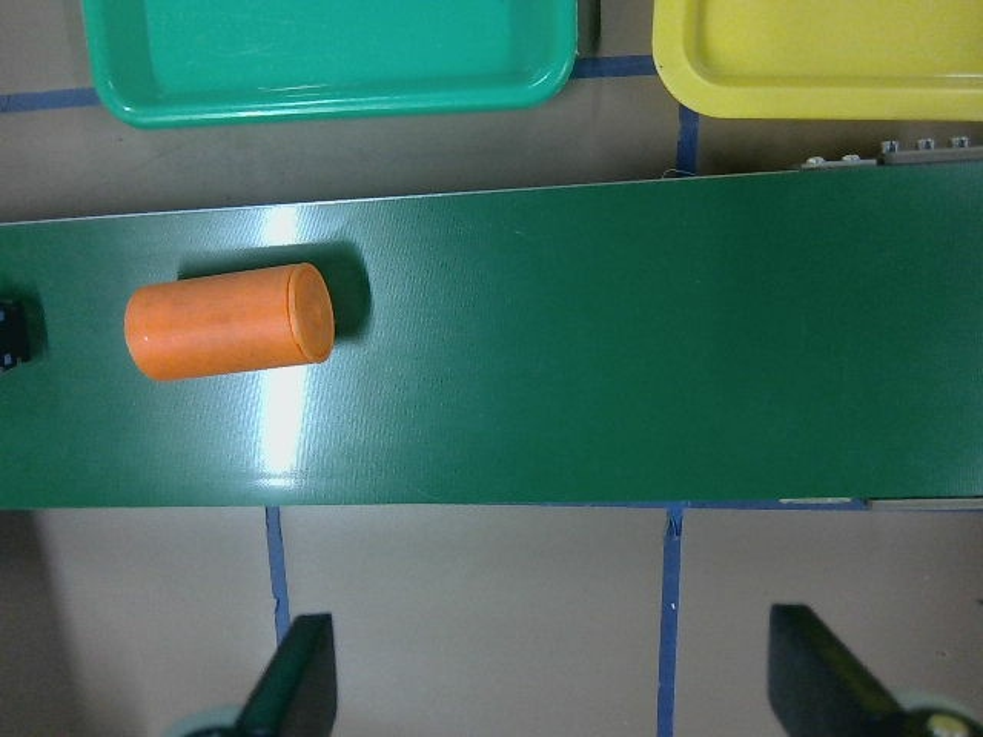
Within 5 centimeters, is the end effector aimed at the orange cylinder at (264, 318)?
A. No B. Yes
A

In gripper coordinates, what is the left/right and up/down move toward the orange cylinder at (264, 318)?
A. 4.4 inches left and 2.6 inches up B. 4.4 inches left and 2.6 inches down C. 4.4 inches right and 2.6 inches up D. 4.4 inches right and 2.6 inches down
A

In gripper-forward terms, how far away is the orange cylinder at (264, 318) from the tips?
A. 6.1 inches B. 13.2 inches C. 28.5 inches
A

